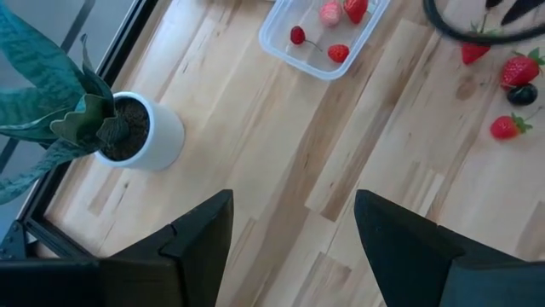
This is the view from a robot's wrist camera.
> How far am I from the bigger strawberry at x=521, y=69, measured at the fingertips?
348mm
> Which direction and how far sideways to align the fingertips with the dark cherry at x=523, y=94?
268mm to the right
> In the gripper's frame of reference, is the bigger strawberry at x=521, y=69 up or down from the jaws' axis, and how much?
42mm up
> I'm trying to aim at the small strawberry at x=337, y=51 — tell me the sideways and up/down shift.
71mm to the right; 61mm up
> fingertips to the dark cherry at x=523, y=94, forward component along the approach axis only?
216mm
